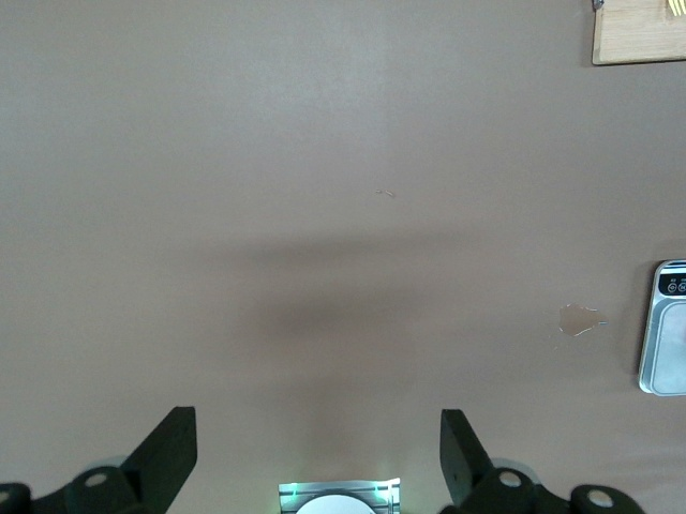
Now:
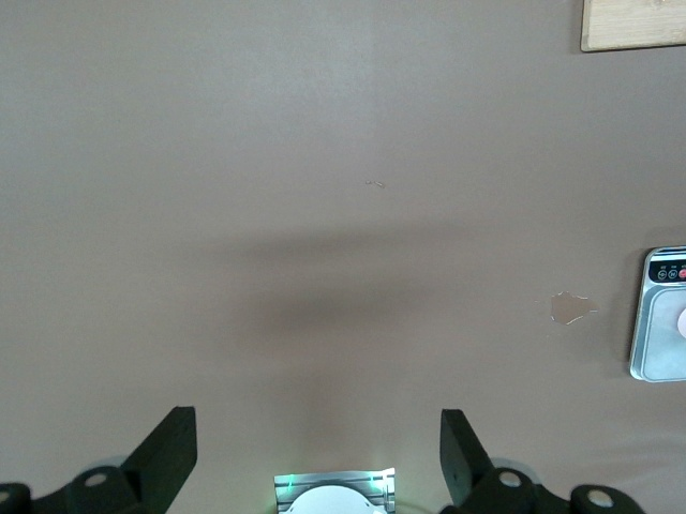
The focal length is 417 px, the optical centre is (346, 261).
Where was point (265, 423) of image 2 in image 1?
[271, 430]
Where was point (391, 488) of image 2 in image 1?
[396, 499]
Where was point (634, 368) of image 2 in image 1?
[643, 381]
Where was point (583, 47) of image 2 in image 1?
[595, 61]
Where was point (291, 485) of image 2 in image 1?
[295, 494]
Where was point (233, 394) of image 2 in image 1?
[239, 401]
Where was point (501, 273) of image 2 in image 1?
[509, 284]
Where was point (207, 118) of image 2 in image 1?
[220, 126]
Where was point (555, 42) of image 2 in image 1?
[567, 55]
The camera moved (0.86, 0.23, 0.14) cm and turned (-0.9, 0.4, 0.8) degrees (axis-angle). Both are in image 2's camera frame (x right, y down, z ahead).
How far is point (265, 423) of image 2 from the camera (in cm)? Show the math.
Match in image 1: (271, 430)
Lens distortion: small
Without the rotation = (271, 430) rotated by (0.9, -0.4, -0.8) degrees = (271, 424)
Disparity in x = 271 - 265 = 6 px, too small to triangulate
Depth by eye ~ 63.9 cm
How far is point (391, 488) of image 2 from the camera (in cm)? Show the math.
Match in image 1: (396, 499)
Lens distortion: small
Without the rotation = (396, 499) rotated by (0.9, -0.4, -0.8) degrees = (396, 490)
Disparity in x = 396 - 391 = 5 px, too small to triangulate
Depth by eye ~ 68.1 cm
